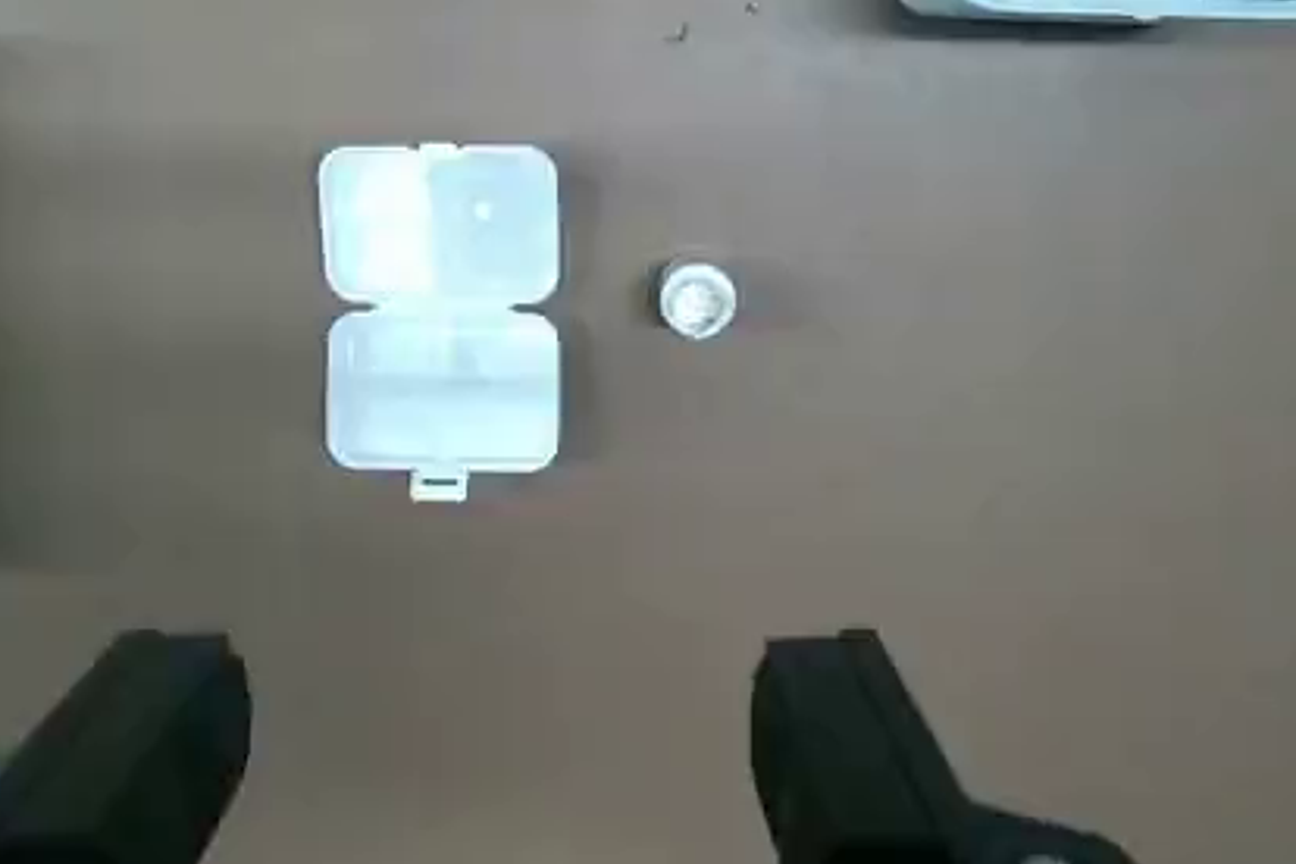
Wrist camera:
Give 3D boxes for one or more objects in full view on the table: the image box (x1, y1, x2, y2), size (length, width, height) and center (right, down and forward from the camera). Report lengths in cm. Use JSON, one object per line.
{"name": "small white plastic case", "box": [316, 144, 560, 501], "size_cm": [16.3, 10.9, 2.5], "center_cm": [-9.6, -5.4, 56.7]}

